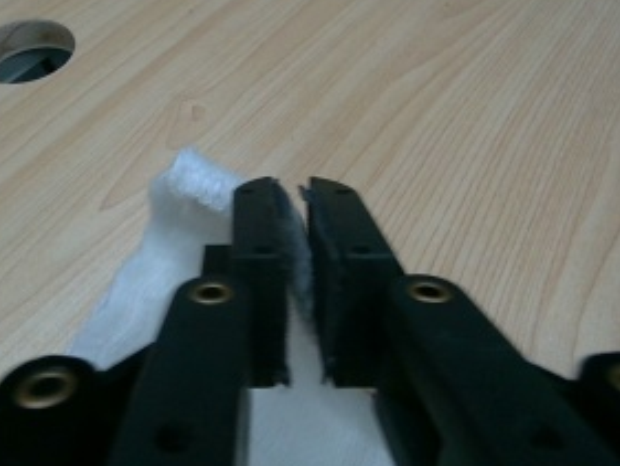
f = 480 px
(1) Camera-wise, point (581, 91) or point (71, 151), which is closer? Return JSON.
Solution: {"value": "point (71, 151)"}
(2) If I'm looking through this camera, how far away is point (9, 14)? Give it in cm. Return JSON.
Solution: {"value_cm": 23.6}
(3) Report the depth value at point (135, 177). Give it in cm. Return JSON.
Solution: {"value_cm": 18.8}
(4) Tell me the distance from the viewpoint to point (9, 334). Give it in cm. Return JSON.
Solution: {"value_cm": 14.8}
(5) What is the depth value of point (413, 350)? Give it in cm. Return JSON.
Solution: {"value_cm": 6.8}
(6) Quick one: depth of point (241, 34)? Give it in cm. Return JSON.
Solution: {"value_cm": 24.4}
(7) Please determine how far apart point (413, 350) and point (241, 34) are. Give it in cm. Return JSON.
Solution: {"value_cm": 21.8}
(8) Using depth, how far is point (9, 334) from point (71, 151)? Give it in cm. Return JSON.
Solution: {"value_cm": 8.1}
